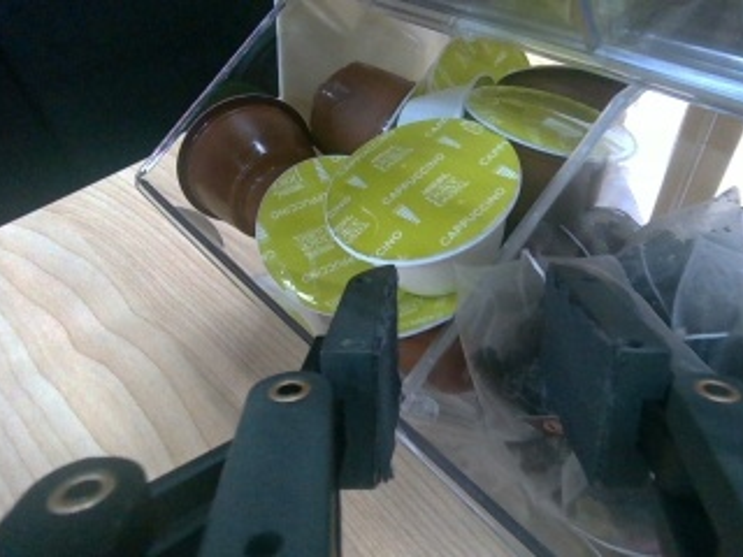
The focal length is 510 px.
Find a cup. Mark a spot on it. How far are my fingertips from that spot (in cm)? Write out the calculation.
Where the fingertips would meet: at (468, 307), depth ≈ 11.2 cm
Cup: at (247, 140), depth ≈ 17.3 cm
Forward = object depth − fingertip depth = 17.3 − 11.2 = 6.1 cm
Right of the fingertips ≈ -7.1 cm
Down from the fingertips ≈ -5.4 cm
Total distance = √(forward² + right² + down²) = √(6.1² + (-7.1)² + (-5.4)²) = 10.8 cm
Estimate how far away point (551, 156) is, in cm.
13.2
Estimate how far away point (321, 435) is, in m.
0.062
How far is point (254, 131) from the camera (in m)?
0.174
